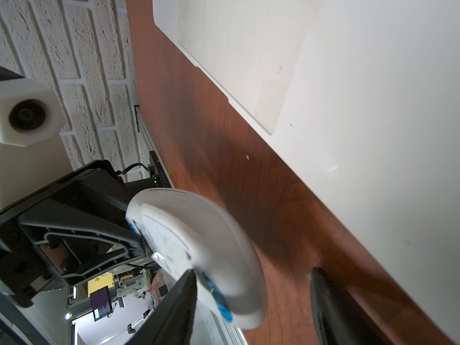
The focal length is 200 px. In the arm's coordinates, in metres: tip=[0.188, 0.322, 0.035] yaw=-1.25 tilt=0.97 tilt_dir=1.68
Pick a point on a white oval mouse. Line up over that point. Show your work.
White oval mouse: pixel (213, 239)
Going straight down, the gripper lands at: (257, 282)
Error right in the image ≈ -0.015 m
Error up in the image ≈ 0.018 m
Image right, in the arm's axes = (cos(yaw), sin(yaw)) = (cos(-1.25), sin(-1.25)) = (0.315, -0.949)
Image up, in the arm's axes = (-sin(yaw), cos(yaw)) = (0.949, 0.315)
Move = error right × image right + error up × image up = -0.015 × (0.315, -0.949) + 0.018 × (0.949, 0.315) = (0.012, 0.020) m
Goal = tip + move = (0.188, 0.322) + (0.012, 0.020) = (0.200, 0.342) m
Distance to move = √(0.012² + 0.020²) = 0.023 m
Lined up before the move (within 0.02 m)? 0.023 ≥ 0.02, so no
